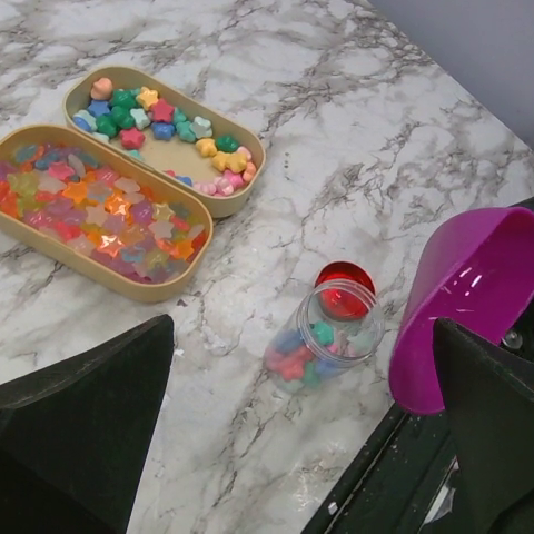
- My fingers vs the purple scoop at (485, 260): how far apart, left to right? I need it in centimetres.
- Best guess: 8.8 centimetres to the right.
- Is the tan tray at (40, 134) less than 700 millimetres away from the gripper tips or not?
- Yes.
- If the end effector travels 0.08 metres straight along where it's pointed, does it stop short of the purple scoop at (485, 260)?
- No.
